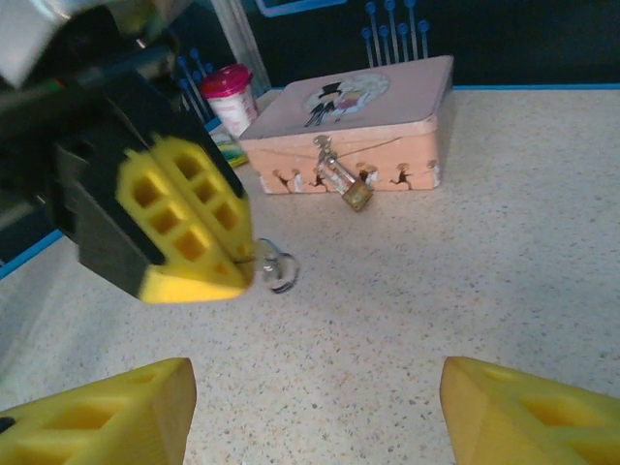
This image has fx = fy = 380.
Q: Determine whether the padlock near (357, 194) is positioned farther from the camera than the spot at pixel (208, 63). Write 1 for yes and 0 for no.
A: 0
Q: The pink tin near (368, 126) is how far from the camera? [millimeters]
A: 401mm
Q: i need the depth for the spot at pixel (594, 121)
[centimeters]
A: 43cm
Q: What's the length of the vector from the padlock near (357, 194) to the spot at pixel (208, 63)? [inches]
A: 23in
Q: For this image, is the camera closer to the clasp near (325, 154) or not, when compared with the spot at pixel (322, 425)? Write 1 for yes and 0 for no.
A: 0
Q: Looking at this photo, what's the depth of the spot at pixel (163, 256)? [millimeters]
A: 124mm
